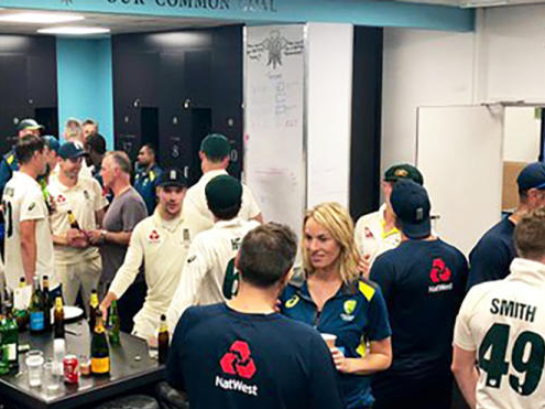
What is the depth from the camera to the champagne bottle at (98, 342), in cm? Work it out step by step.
Edges: (100, 315), (100, 377)
Physical size across the view ≈ 28.0 cm
Size in the image = 377 − 315 = 62 px
Focal length ≈ 890 px
Depth = focal length × physical size ÷ size in the image = 890 × 28.0 ÷ 62 = 401.9 cm
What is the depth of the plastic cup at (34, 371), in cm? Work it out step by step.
Edges: (34, 350), (34, 387)
Physical size across the view ≈ 16.6 cm
Size in the image = 387 − 350 = 37 px
Depth = focal length × physical size ÷ size in the image = 890 × 16.6 ÷ 37 = 399.3 cm
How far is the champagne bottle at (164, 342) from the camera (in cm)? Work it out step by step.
Edges: (163, 315), (163, 363)
Physical size across the view ≈ 23.1 cm
Size in the image = 363 − 315 = 48 px
Depth = focal length × physical size ÷ size in the image = 890 × 23.1 ÷ 48 = 428.3 cm
